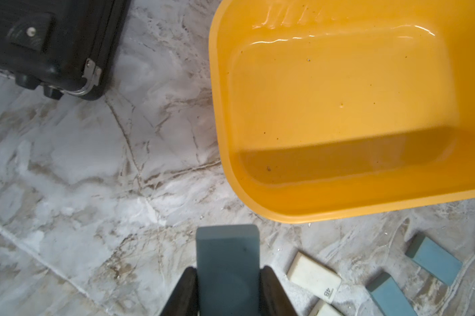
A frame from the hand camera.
> Across the image, toward the teal eraser at pixel (386, 294), which way does the white eraser at pixel (308, 274) need to go? Left or right?
right
> Check this for me: is the white eraser at pixel (308, 274) wider than 60mm?
nope
